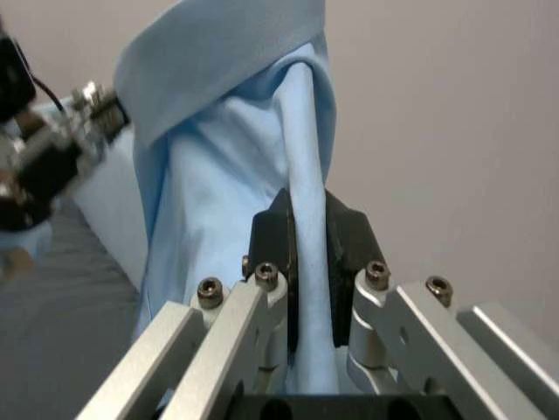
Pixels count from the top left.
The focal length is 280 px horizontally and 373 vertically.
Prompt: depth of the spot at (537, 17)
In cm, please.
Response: The camera is 44.6 cm from the spot at (537, 17).

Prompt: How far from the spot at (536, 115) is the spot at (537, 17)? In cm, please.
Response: It comes to 11.4 cm.

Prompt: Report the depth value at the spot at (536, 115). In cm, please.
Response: It's 46.3 cm away.

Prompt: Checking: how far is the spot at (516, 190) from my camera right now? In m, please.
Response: Around 0.493 m.

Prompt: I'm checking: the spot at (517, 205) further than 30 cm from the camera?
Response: Yes.

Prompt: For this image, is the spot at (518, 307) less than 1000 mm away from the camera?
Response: Yes.

